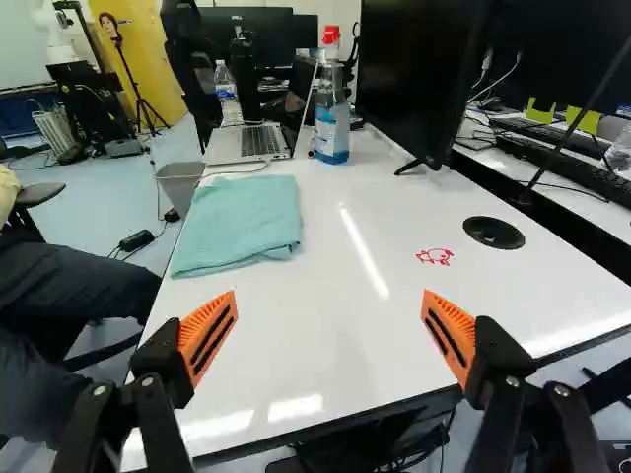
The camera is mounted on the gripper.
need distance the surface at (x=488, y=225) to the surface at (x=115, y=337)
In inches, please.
Estimated: 55.7 inches.
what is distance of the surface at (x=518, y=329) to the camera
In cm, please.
Estimated at 24.9 centimeters.
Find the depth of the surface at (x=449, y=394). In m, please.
The camera is 0.210 meters from the surface at (x=449, y=394).
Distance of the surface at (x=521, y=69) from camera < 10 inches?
No.
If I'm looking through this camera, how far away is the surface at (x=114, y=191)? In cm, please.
Roughly 214.4 centimeters.
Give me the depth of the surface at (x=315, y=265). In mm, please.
Looks like 322 millimeters.
